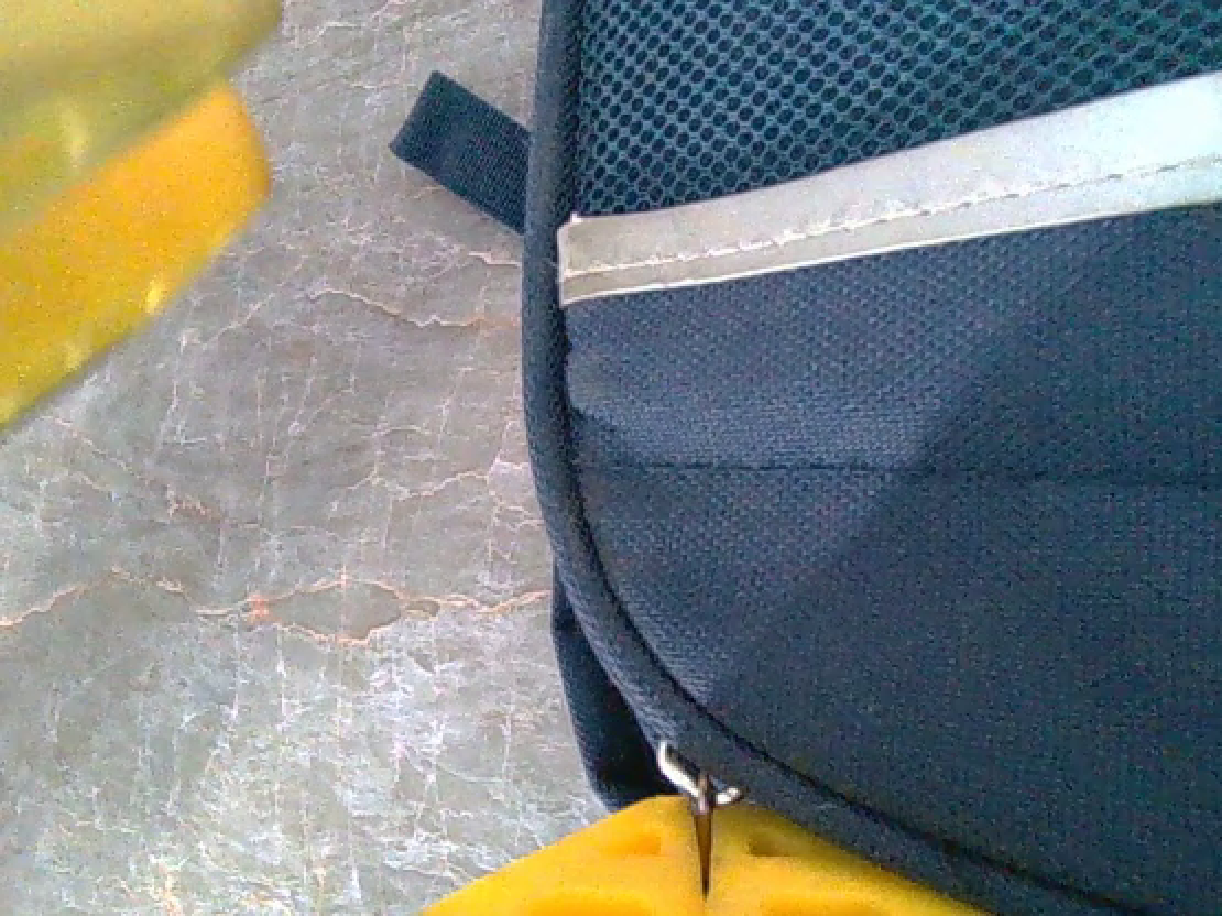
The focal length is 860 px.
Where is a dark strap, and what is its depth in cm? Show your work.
Pixel: (467, 144)
Endpoints: (453, 189), (502, 113)
Apparent size = √((502 - 453)² + (189 - 113)²) = 90 px
Physical size ≈ 2.6 cm
Depth = focal length × physical size / apparent size = 860 × 2.6 / 90 = 24.8 cm
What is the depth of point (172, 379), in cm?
29.5
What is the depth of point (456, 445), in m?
0.238
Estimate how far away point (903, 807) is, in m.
0.078
